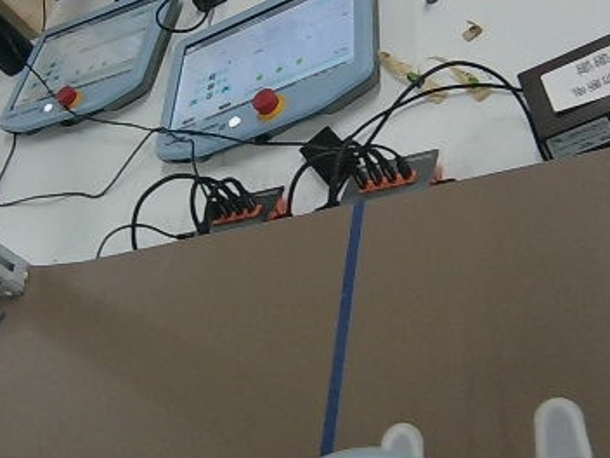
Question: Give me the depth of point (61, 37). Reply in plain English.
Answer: About 51 in.

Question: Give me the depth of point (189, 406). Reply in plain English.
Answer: About 25 in.

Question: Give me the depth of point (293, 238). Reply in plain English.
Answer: About 26 in.

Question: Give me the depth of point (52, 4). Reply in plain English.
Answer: About 56 in.

